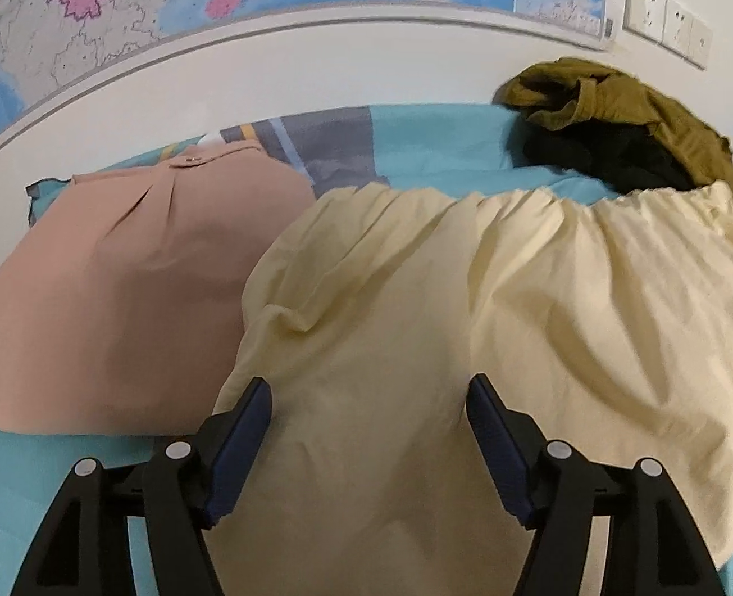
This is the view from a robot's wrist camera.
<question>distance camera the point at (124, 125)
Report lengths in cm. No need to be exact. Leave out the unit.</question>
<answer>25</answer>
<question>distance camera the point at (194, 430)
Report lengths in cm. No need to be exact. Leave out the unit.</question>
<answer>14</answer>
<question>distance camera the point at (417, 54)
Report lengths in cm. No need to be exact. Leave out the unit.</question>
<answer>26</answer>
<question>distance camera the point at (301, 561)
Report lengths in cm. No need to be exact. Leave out the unit.</question>
<answer>8</answer>
